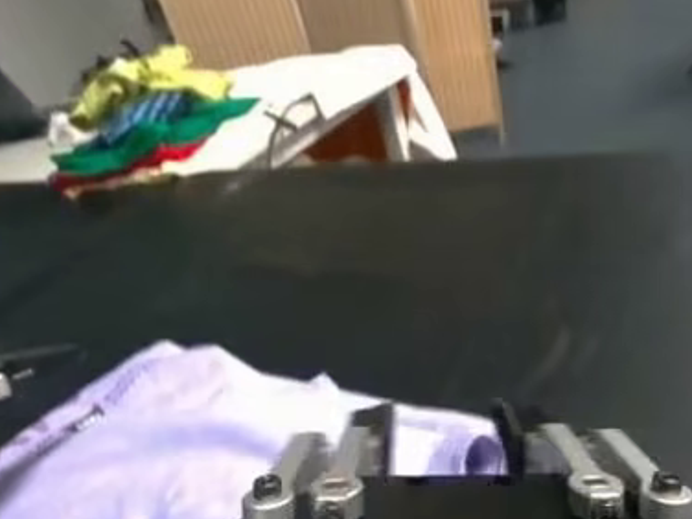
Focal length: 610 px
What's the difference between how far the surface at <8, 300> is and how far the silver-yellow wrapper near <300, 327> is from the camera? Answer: I can't tell, because I don't see any silver-yellow wrapper.
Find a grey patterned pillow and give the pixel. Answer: No grey patterned pillow in view, so I can't say.
